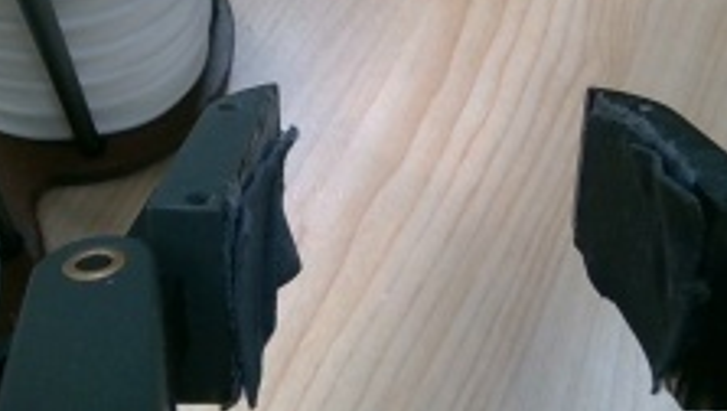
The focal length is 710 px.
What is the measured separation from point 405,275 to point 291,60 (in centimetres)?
8.9

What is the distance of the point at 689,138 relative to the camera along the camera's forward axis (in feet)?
0.289

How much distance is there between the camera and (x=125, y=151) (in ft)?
0.716

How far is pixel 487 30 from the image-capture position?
285mm

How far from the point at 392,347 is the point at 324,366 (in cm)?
2.2

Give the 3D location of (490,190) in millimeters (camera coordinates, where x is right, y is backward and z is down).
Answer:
(46, -255, -6)

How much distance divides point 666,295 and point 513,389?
5.98 inches

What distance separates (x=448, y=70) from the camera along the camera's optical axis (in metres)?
0.272

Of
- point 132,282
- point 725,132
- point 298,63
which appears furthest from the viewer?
point 725,132

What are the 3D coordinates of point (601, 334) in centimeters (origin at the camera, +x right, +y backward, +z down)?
(8.0, -24.3, 4.3)

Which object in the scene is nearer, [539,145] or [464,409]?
[464,409]

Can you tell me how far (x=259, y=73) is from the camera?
25.4 cm

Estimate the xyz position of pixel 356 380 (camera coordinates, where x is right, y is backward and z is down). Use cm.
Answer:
(-0.2, -21.9, 5.2)

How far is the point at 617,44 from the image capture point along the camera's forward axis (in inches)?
11.73

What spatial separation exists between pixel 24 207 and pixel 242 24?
102 mm

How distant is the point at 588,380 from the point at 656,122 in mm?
162

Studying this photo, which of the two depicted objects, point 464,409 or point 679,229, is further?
point 464,409

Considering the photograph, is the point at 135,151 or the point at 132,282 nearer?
the point at 132,282

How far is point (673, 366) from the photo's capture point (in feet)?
0.276

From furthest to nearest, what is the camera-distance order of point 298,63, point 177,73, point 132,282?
point 298,63 → point 177,73 → point 132,282

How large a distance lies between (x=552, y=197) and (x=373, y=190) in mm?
67

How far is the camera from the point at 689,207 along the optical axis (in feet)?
0.259

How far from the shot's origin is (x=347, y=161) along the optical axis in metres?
0.247
